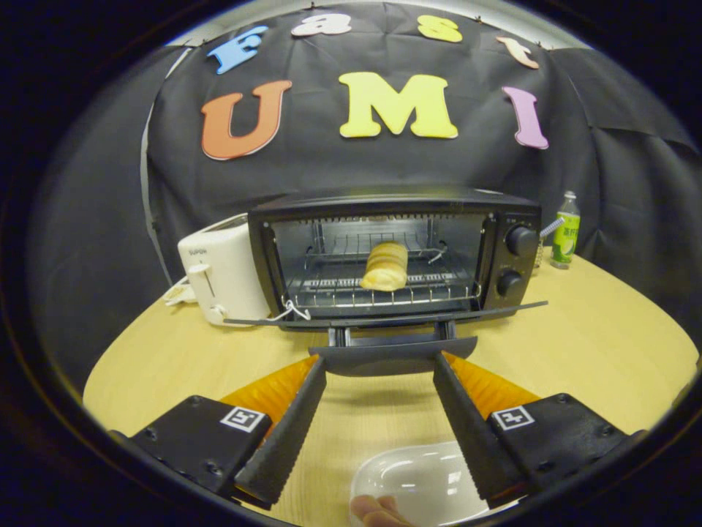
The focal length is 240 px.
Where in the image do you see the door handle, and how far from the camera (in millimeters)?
(395, 357), 144 millimeters

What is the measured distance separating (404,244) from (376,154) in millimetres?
323

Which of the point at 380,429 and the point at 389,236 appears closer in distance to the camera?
the point at 380,429

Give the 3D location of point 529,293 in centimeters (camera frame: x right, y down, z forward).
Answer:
(31.6, 5.8, 33.7)

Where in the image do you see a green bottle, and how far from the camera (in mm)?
[566,233], 364 mm

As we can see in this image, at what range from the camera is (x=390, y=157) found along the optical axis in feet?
1.89

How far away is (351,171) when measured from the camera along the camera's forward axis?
0.59m

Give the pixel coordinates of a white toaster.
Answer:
(217, 274)

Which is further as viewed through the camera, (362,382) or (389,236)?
(389,236)

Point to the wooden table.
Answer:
(608, 344)

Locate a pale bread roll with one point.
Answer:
[385, 266]

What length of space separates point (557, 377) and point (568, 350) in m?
0.06

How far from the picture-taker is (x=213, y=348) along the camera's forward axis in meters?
0.28

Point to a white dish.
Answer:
(412, 483)

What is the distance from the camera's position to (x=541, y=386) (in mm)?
158

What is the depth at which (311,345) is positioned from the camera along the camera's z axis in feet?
0.92

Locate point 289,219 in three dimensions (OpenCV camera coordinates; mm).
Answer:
(-60, -49, 226)

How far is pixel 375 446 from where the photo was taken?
14.1 centimetres

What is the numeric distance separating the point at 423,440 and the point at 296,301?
227mm

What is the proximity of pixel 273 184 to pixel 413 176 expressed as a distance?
14.74 inches

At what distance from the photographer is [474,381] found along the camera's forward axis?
0.09 metres

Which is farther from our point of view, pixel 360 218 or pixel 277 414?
pixel 360 218

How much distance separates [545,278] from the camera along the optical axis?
1.228 ft
